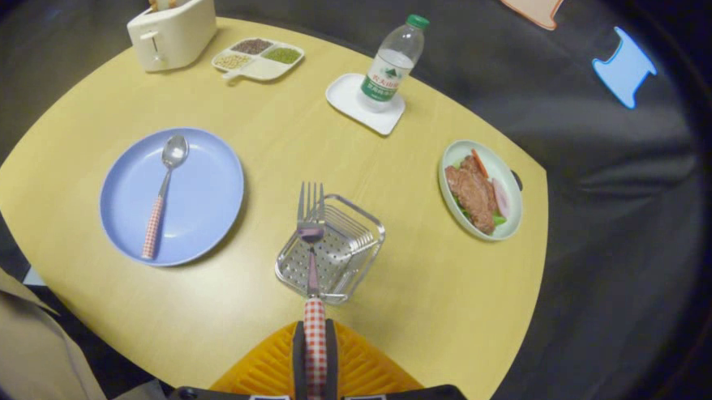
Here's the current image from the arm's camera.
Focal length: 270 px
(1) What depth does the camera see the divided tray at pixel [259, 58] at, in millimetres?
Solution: 439
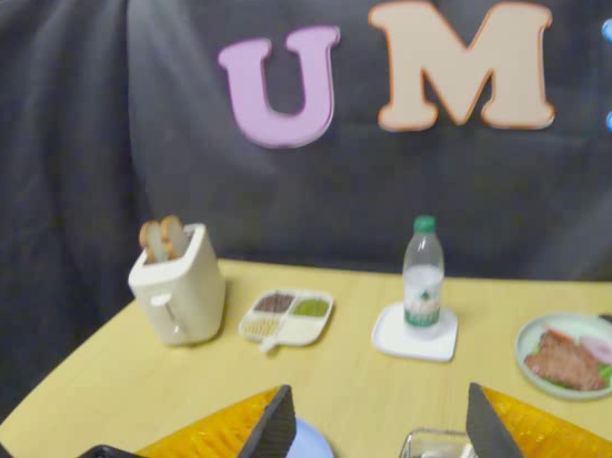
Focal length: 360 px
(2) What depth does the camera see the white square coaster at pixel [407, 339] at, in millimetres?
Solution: 564
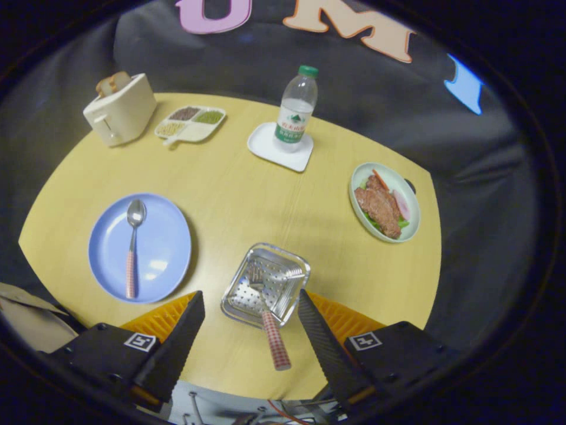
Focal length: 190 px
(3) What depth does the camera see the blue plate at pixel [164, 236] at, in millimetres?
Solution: 281
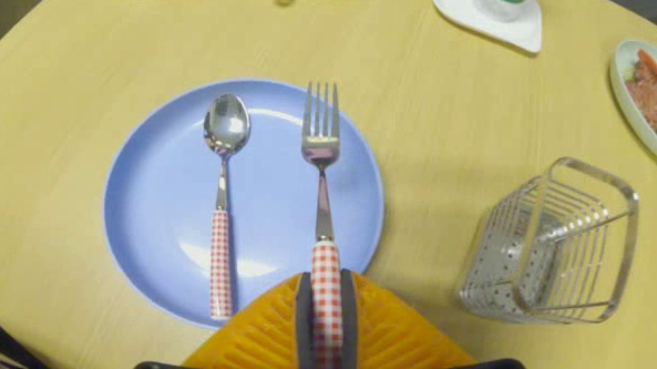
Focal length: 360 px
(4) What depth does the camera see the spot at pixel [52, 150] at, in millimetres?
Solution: 299
